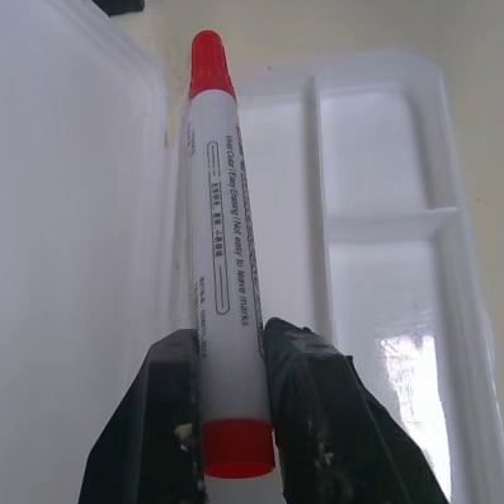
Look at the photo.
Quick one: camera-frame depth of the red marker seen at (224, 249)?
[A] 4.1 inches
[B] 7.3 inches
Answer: [A] 4.1 inches
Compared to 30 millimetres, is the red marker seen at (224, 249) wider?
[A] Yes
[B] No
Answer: [B] No
